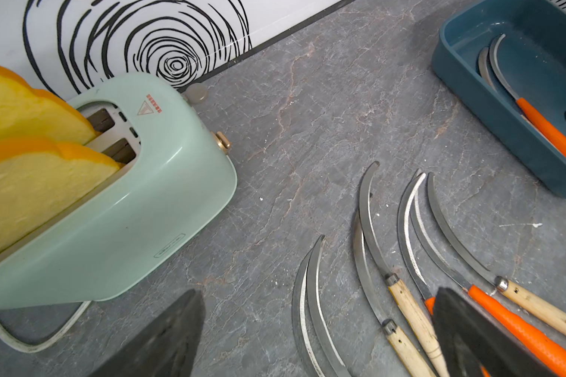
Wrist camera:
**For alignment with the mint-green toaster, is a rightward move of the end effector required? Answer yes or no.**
no

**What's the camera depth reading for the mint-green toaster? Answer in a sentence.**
Its depth is about 221 millimetres.

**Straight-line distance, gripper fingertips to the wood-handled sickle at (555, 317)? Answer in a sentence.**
I'd put it at 393 millimetres.

